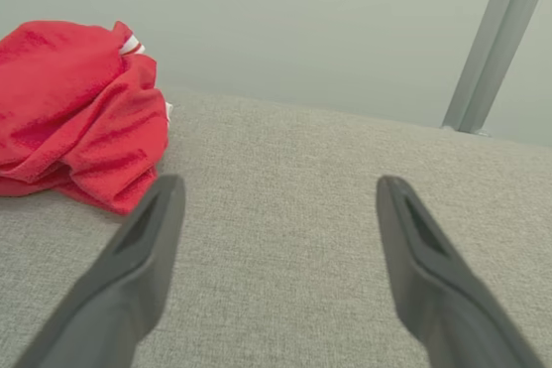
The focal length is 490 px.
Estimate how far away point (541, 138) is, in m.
0.81
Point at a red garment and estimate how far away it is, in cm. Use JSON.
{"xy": [17, 112], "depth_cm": 26.4}
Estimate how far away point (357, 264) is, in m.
0.28
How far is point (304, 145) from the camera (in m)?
0.39
